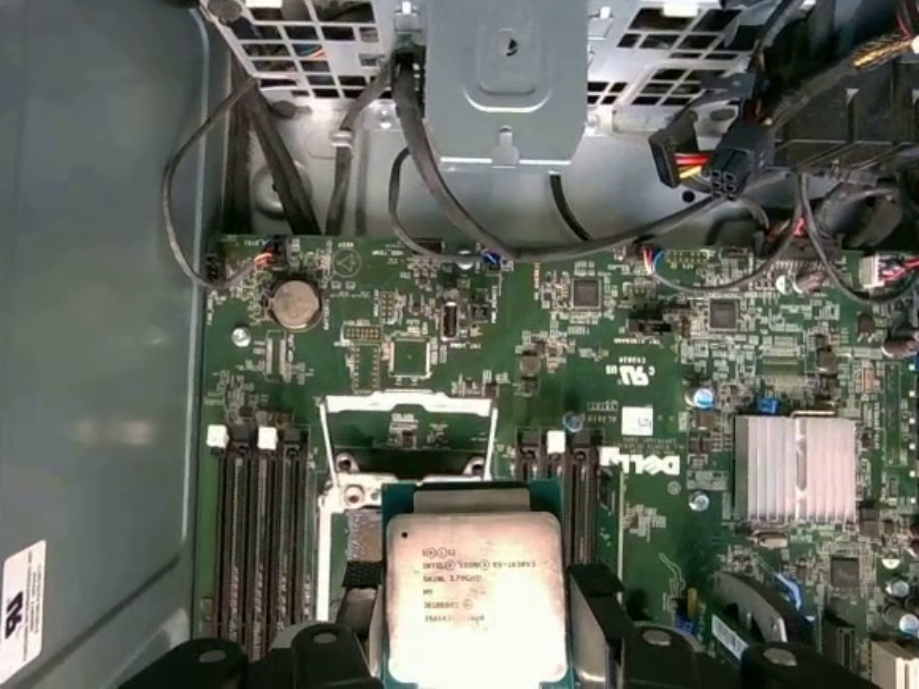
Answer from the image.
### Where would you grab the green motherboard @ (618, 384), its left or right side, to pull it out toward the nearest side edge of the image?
right

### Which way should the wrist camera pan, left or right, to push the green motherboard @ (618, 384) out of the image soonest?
left

